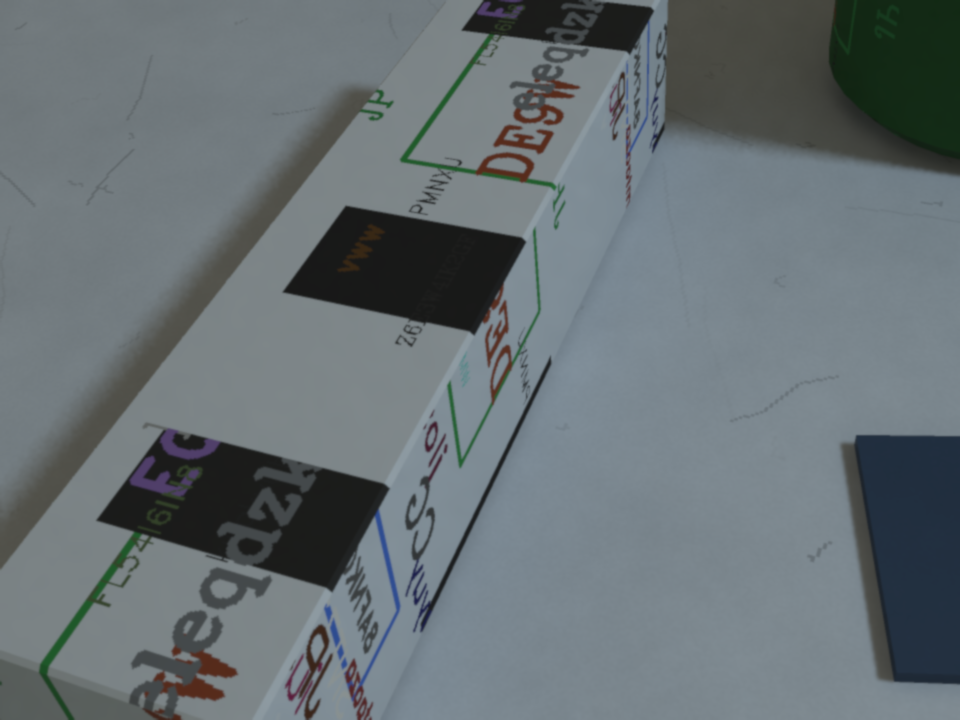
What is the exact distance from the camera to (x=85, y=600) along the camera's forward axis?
0.165 metres

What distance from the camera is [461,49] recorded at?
0.259 meters

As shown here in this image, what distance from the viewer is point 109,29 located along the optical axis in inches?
14.19

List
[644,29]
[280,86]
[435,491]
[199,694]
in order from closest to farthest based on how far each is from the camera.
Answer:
[199,694] → [435,491] → [644,29] → [280,86]

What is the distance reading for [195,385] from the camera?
7.60 inches

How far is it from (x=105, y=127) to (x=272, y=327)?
14.8 cm

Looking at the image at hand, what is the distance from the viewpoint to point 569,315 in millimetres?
250

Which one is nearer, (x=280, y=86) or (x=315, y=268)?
(x=315, y=268)

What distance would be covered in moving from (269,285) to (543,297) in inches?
2.06

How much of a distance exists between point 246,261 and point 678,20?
0.569ft

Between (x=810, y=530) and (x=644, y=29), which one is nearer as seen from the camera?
(x=810, y=530)

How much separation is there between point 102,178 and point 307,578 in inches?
6.88

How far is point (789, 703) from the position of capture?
7.44 inches

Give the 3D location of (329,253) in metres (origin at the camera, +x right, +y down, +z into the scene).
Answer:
(-0.026, -0.019, 0.214)

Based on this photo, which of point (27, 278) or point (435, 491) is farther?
point (27, 278)

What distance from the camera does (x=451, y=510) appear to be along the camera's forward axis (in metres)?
0.204

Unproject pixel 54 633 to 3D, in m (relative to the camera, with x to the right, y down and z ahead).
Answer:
(-0.056, 0.036, 0.162)

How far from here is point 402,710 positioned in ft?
0.635

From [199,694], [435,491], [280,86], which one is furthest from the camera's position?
[280,86]

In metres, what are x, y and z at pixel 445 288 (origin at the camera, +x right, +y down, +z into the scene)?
(-0.006, -0.012, 0.205)

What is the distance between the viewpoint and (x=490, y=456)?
219 millimetres

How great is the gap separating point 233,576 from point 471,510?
58mm

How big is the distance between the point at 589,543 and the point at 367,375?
52mm
